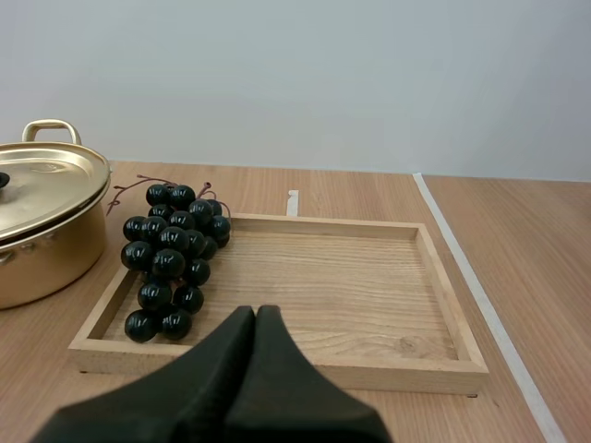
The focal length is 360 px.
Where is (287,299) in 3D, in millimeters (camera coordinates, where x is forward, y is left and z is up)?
(282, 8, -59)

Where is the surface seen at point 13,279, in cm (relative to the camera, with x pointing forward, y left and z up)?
(25.3, 20.2, -3.9)

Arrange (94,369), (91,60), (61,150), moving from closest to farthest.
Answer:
(94,369)
(61,150)
(91,60)

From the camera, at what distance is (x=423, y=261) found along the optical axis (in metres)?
0.321

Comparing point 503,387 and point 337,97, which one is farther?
point 337,97

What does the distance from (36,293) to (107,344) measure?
9.6 centimetres

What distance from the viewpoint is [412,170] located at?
1.569ft

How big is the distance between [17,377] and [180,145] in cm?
31.3

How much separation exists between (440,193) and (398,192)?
53mm

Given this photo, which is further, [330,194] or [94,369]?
[330,194]

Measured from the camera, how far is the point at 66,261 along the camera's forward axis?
278 mm

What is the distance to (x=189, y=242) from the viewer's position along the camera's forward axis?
0.819ft

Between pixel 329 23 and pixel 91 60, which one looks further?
pixel 91 60

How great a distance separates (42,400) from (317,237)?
23.6 centimetres

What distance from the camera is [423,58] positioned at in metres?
0.396

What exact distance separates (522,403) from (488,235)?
0.617 feet

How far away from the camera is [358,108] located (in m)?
0.431

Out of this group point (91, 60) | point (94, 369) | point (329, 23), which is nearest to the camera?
point (94, 369)

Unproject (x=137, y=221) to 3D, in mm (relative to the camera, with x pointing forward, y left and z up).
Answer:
(265, 119, 2)

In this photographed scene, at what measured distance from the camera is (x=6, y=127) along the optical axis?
460 millimetres

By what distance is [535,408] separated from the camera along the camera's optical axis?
224mm

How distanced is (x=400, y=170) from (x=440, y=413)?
12.78 inches

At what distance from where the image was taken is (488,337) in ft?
0.877
